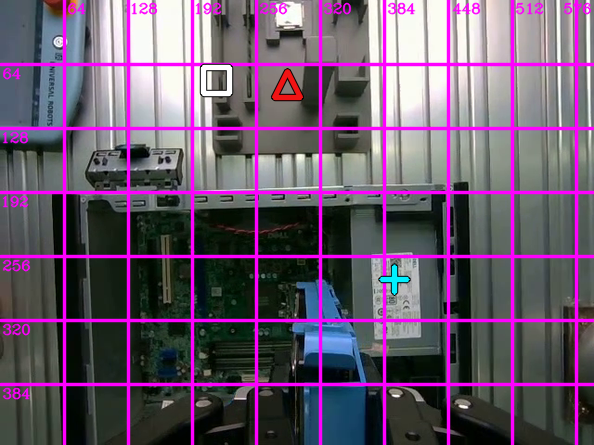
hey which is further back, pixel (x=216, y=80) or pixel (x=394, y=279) pixel (x=216, y=80)
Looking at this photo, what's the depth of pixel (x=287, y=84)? about 47.7 cm
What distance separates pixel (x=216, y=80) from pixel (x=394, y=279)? about 33.7 cm
